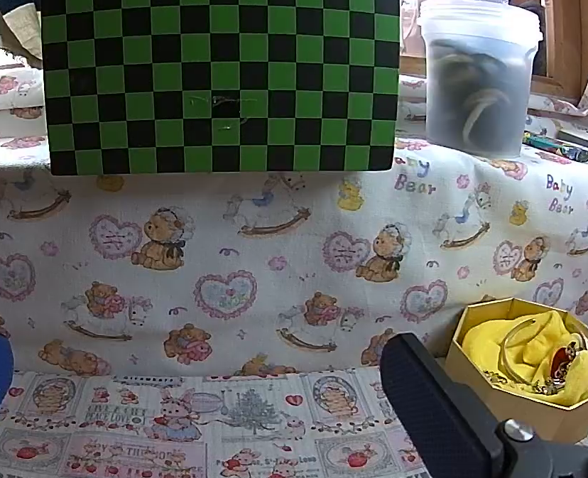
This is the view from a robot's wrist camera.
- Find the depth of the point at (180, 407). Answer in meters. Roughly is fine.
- The range from the camera to the point at (180, 407) is 0.24 meters.
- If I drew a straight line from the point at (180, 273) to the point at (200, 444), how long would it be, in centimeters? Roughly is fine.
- distance from the point at (180, 273) to the point at (200, 444) is roughly 10 centimeters
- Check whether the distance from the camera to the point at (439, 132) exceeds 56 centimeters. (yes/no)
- No
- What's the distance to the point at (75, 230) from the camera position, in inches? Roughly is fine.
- In this image, the depth of the point at (75, 230) is roughly 8 inches.
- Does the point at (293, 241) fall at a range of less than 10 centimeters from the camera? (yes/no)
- No
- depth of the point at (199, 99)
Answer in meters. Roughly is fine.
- The point at (199, 99) lies at roughly 0.19 meters from the camera.
